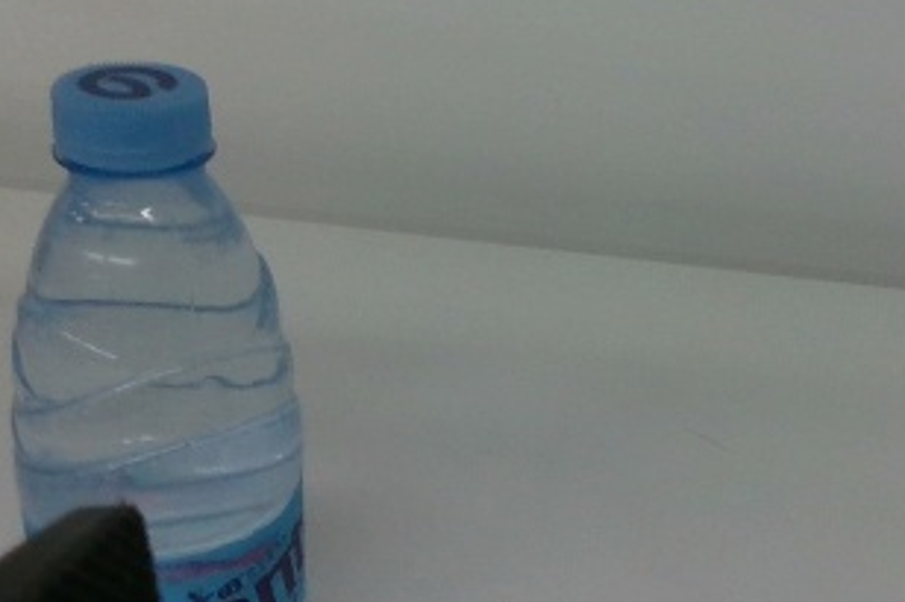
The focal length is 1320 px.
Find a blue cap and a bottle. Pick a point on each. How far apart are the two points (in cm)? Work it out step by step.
Blue cap: pixel (130, 121), depth ≈ 27.0 cm
Bottle: pixel (157, 430), depth ≈ 29.2 cm
Offset across the image ≈ 6.5 cm
Depth offset = 29.2 - 27.0 = 2.2 cm
Total distance = √(offset across the image² + depth offset²) = √(6.5² + 2.2²) = 6.9 cm
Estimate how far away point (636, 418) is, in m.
0.48
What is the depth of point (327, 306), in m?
0.53
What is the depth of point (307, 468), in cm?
43.2
